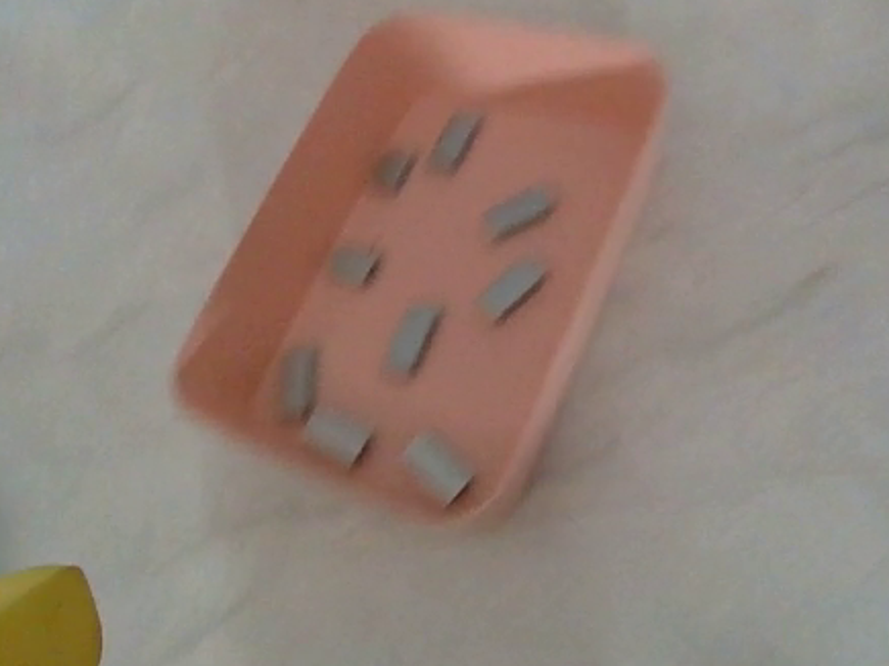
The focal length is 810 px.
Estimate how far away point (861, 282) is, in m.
0.273
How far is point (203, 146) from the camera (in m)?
0.386
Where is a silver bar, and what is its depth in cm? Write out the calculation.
Location: (440, 468)
Endpoints: (412, 441), (463, 491)
Apparent span = sqrt((463 - 412)^2 + (491 - 441)^2) = 71 px
Physical span ≈ 2.6 cm
Distance from the camera = focal length * physical span / apparent span = 810 * 2.6 / 71 = 29.7 cm
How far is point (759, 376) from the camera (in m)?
0.270
